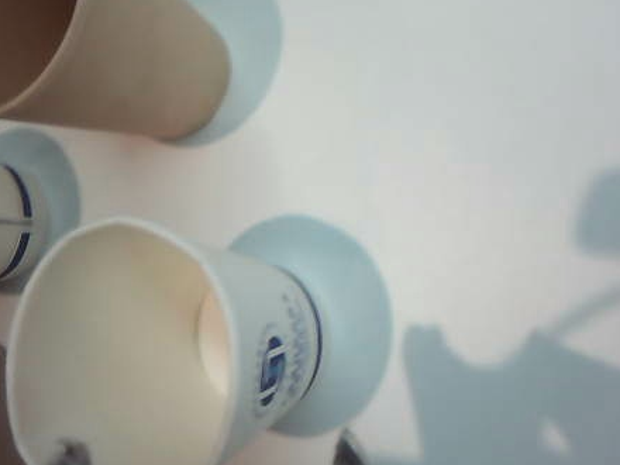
To push the tan cup at (38, 21) away from the white cup at (161, 345), should I put my hand on the left or right side of the tan cup at (38, 21), as seen from the camera?
A. right B. left
A.
From the camera's angle, does the tan cup at (38, 21) head right if it's pushed at the white cup at (161, 345)?
A. yes B. no
A.
